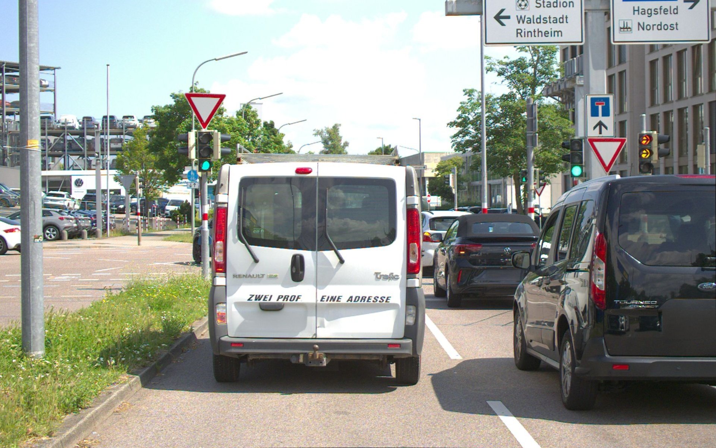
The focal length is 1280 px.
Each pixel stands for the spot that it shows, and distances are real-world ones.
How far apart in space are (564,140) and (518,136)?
2.53 m

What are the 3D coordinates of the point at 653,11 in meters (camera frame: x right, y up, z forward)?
(6.17, 4.28, 26.46)

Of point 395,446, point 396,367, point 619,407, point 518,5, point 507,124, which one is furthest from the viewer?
point 507,124

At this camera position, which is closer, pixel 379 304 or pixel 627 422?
pixel 627 422

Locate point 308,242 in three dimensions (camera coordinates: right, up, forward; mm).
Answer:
(-386, -190, 10567)

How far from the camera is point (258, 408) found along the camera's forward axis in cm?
1011

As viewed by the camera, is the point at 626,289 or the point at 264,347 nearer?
the point at 626,289

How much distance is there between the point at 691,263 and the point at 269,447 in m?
3.32

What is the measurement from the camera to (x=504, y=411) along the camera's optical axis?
393 inches

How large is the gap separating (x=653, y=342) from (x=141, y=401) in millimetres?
4075

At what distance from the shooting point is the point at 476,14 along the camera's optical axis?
2652 cm

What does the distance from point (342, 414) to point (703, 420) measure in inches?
109

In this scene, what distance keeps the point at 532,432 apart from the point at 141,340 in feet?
16.0

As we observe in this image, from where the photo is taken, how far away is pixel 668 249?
31.9 feet

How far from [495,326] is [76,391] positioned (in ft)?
29.6

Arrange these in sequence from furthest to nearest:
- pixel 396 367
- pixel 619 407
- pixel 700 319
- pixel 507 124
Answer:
pixel 507 124 > pixel 396 367 > pixel 619 407 > pixel 700 319

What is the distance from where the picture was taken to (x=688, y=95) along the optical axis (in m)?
79.2

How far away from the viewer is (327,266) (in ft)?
34.5

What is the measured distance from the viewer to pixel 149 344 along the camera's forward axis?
12378 millimetres

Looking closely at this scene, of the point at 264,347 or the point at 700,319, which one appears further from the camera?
the point at 264,347

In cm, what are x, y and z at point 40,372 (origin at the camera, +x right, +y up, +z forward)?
(-225, -109, 912)

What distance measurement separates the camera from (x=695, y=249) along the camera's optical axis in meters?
9.71

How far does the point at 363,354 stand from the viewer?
34.1ft
